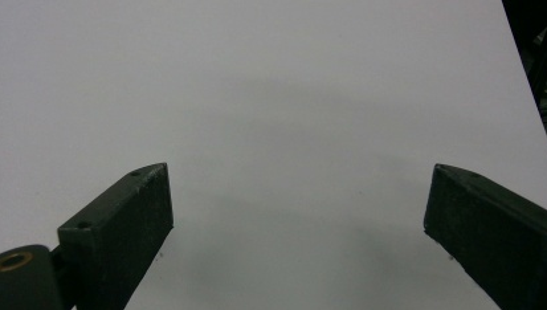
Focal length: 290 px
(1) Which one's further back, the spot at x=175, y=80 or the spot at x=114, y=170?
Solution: the spot at x=175, y=80
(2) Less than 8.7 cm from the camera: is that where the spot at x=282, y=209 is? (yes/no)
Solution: no
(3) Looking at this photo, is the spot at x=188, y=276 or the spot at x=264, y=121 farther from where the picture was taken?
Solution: the spot at x=264, y=121
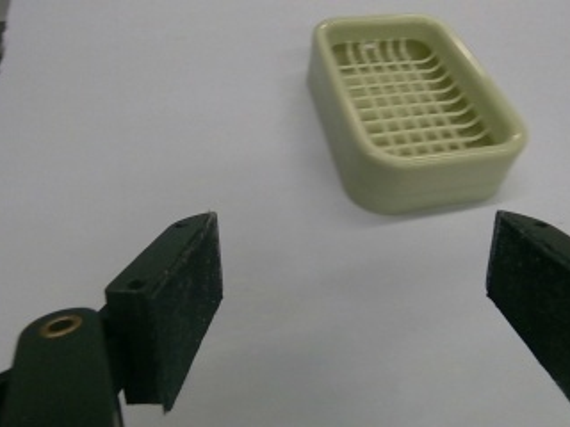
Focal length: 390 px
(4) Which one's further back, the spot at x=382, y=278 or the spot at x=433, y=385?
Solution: the spot at x=382, y=278
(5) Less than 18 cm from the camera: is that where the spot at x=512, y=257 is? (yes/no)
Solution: yes
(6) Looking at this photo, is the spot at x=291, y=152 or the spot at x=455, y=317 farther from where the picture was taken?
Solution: the spot at x=291, y=152
